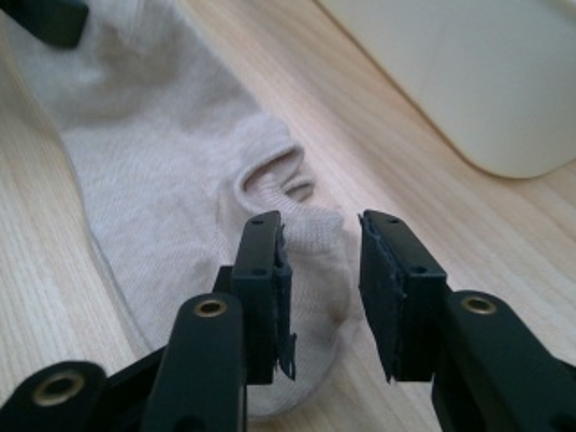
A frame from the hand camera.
Can you measure the sock at pixel <170, 180> to pixel <494, 89>? Tell me briefly.
Estimated: 4.8 inches.
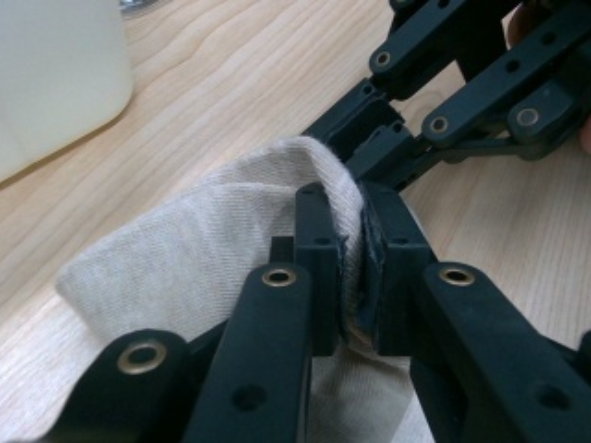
Can you measure pixel <305, 261> to the beige cloth at pixel <202, 250>? Tell me briefly.
Estimated: 1.4 inches.
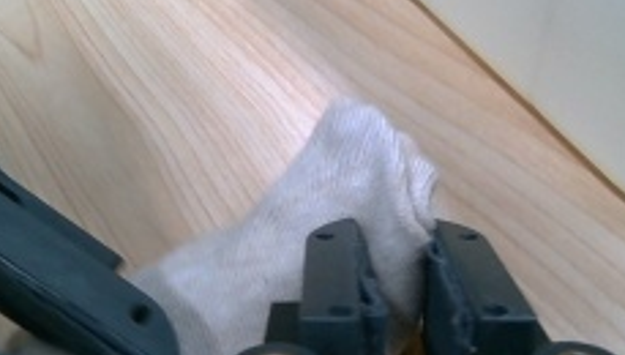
Can you measure the sock at pixel <345, 176> to pixel <206, 154>? Tell me briefly.
Estimated: 3.0 inches.
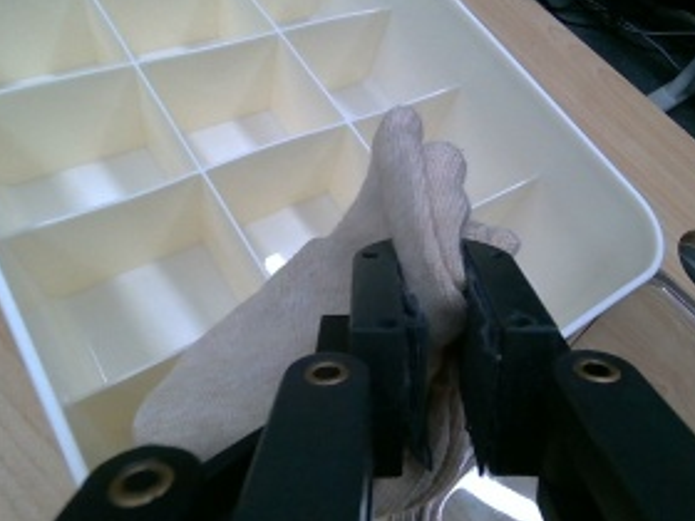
Can you measure pixel <328, 28> to pixel <606, 467>? Tell me briefly.
Estimated: 9.6 inches.
